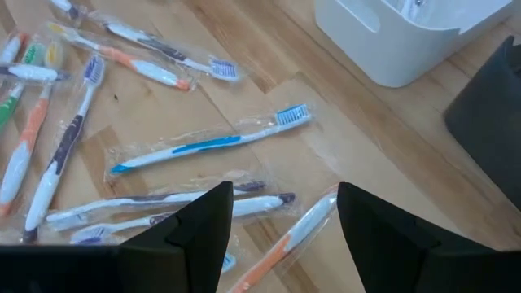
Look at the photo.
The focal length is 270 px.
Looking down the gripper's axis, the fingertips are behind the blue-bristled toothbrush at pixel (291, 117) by 13.1 centimetres.
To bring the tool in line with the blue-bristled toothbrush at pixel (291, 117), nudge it right.
